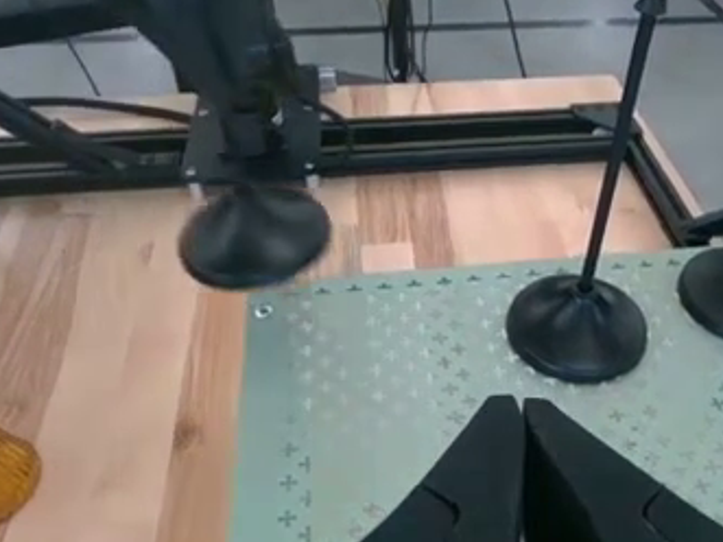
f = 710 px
As seen in the photo, which lies farther from the camera: point <3, 1> or point <219, 383>? point <3, 1>
Find which of point <590, 189> and point <75, 376> lies farther from the camera. point <590, 189>
For this photo, is point <287, 486> or point <27, 184> closer to the camera? point <287, 486>
how far away is point <110, 167> from the camera in this shot
Report lengths in inches. Just the number. 26.8
Work out how far point <590, 189> is from point <219, 383>. Report lengths in inches. Just the number. 15.1
What's the length of the vector from point <287, 486> to point <27, 184> (inches)? Just the number. 20.0
